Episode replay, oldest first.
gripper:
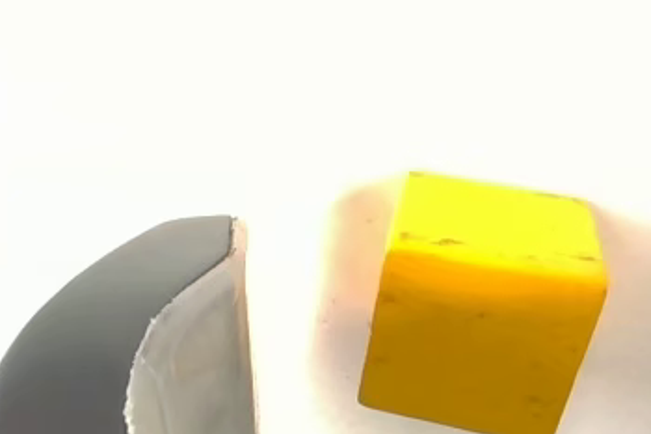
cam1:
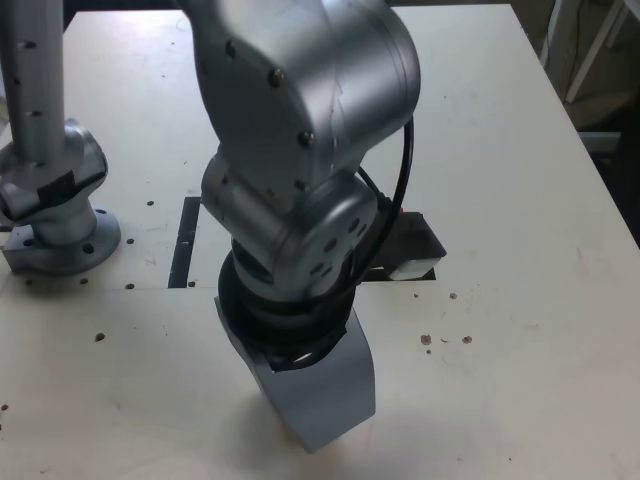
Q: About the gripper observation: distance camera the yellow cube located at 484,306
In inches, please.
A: 5.6
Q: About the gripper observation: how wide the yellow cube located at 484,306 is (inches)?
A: 1.6
